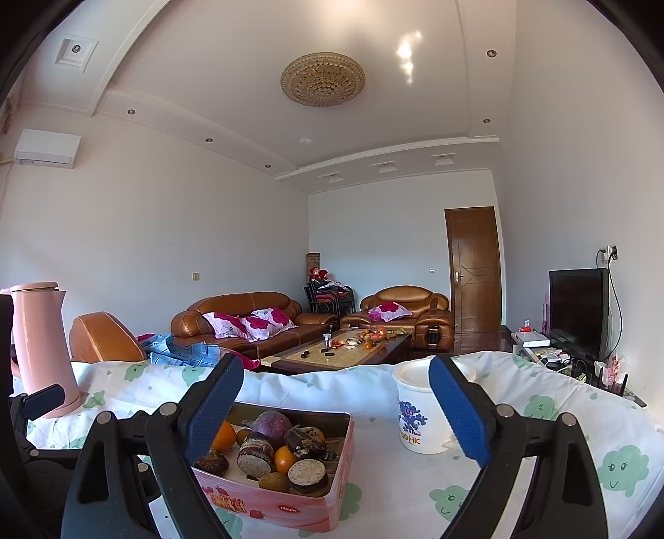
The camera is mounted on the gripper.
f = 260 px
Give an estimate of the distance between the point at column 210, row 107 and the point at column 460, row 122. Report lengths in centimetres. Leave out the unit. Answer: 296
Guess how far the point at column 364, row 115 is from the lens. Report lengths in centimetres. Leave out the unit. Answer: 252
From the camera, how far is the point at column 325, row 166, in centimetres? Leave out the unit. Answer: 378
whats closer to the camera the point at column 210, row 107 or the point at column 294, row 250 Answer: point at column 210, row 107
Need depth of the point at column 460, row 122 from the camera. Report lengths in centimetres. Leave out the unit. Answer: 245
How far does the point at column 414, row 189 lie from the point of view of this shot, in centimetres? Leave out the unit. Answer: 415
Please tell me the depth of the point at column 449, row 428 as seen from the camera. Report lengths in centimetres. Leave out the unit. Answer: 23
